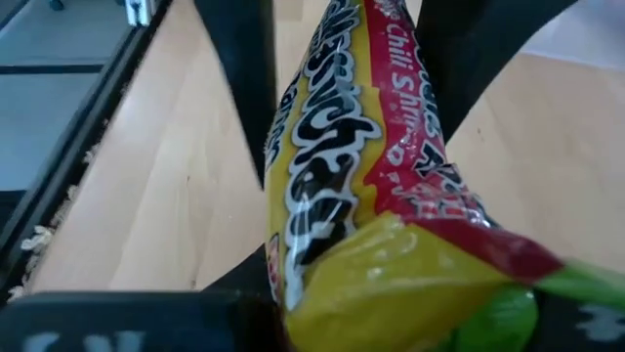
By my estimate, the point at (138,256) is 7 inches from the camera.
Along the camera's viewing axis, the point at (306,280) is 2 inches out.
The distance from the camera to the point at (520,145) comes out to 8 inches.
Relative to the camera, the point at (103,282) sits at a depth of 7 inches.
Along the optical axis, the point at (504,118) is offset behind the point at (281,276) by 6 inches.
